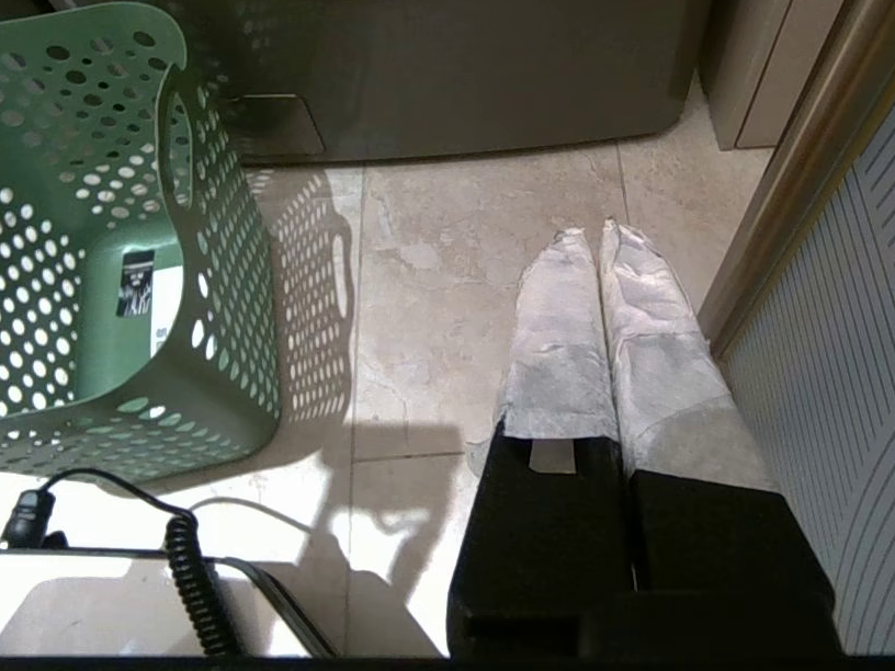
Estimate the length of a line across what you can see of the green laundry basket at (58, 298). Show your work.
Real size ≈ 40.6 cm
Opposite edges: (58, 13), (58, 472)
Size in pixels = 472 - 13 = 459 px
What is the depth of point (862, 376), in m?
0.389
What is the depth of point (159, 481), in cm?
74.0
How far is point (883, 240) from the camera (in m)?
0.351
